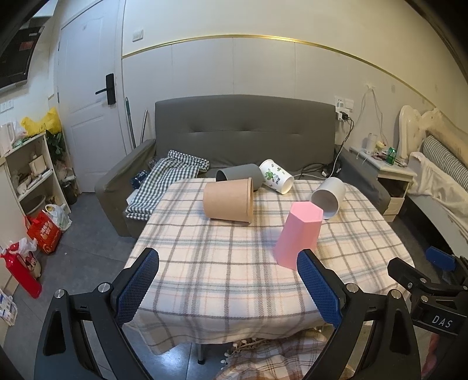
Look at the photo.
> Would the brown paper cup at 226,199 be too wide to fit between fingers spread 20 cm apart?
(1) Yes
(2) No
2
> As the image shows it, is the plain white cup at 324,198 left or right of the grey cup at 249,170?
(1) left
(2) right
2
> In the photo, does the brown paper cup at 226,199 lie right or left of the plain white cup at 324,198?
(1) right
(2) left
2
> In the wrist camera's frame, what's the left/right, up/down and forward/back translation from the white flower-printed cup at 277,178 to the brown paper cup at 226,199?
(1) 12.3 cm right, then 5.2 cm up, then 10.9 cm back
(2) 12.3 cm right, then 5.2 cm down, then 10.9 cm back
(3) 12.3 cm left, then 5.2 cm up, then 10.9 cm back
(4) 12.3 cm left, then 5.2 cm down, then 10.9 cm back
4
